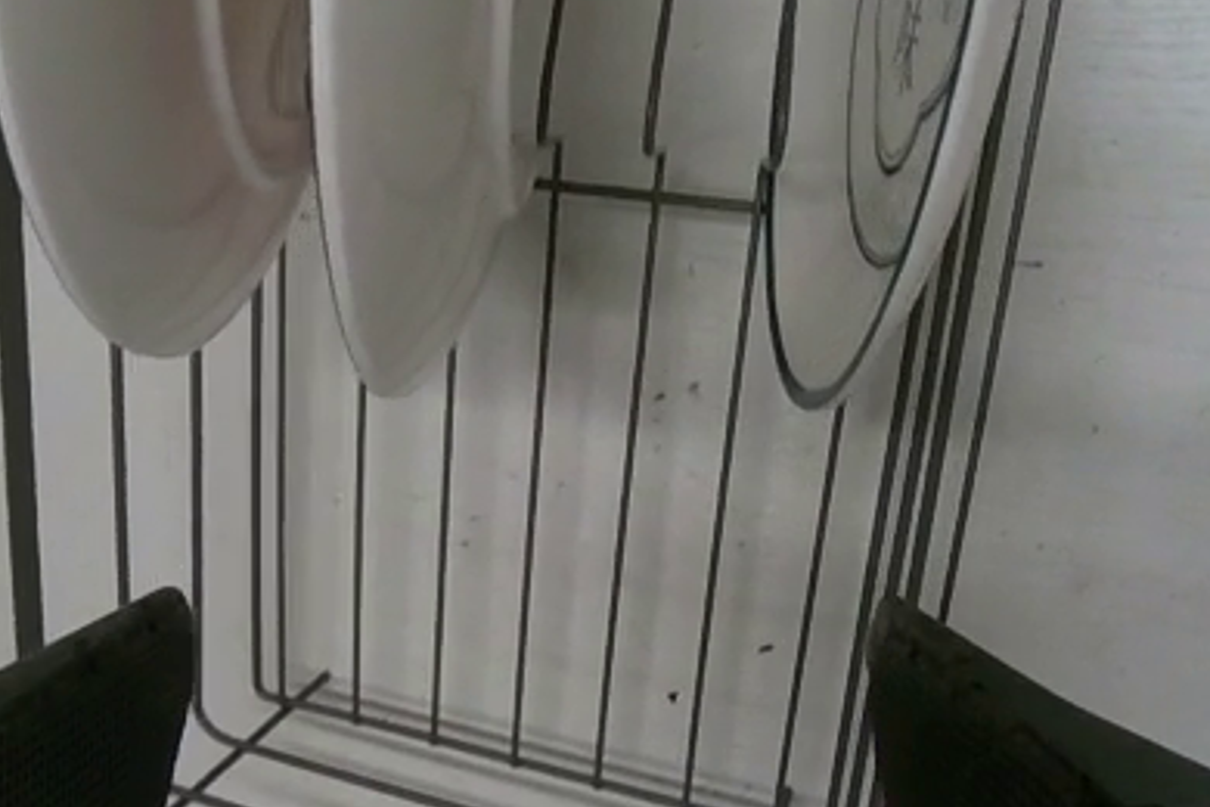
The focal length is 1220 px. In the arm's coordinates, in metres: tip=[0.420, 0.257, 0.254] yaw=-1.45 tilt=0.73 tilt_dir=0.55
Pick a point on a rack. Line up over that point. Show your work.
Rack: at (504, 690)
Spot straight below the gripper: (833, 374)
Gap right in the picture ≈ -0.109 m
Gap up in the picture ≈ -0.120 m
Picture right, in the arm's axes = (cos(yaw), sin(yaw)) = (cos(-1.45), sin(-1.45)) = (0.121, -0.993)
Picture up, in the arm's axes = (-sin(yaw), cos(yaw)) = (0.993, 0.121)
Move = gap right × picture right + gap up × picture up = -0.109 × (0.121, -0.993) + (-0.120) × (0.993, 0.121) = (-0.132, 0.094) m
New position = tip + move = (0.420, 0.257) + (-0.132, 0.094) = (0.288, 0.351) m
Length of the move = √((-0.132)² + 0.094²) = 0.162 m
Lined up before the move (within 0.02 m)? 0.162 ≥ 0.02, so no
